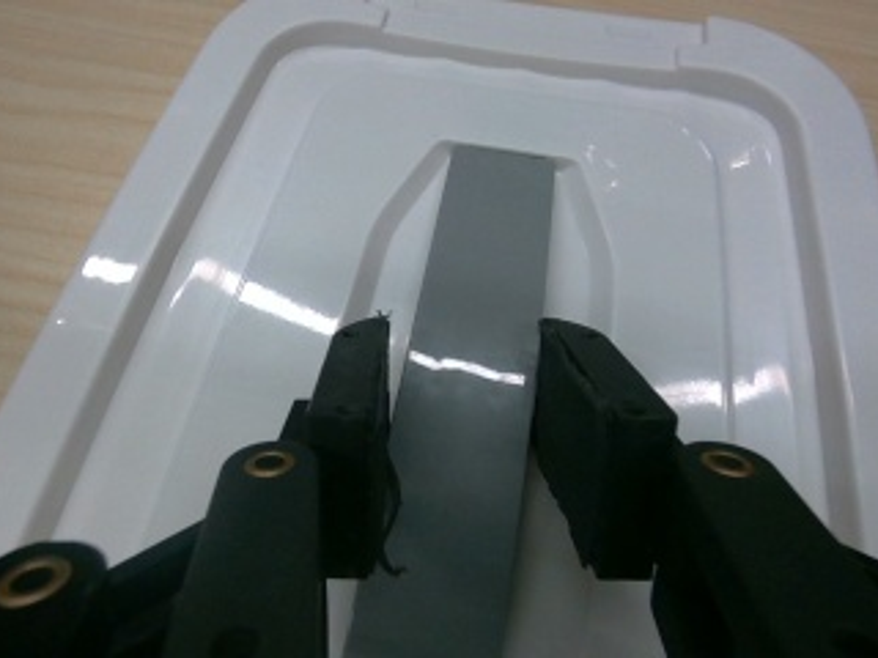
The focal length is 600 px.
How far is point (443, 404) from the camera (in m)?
0.095
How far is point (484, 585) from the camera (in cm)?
8.4
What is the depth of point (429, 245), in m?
0.137
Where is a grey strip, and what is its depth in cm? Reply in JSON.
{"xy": [429, 612], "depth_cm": 8.2}
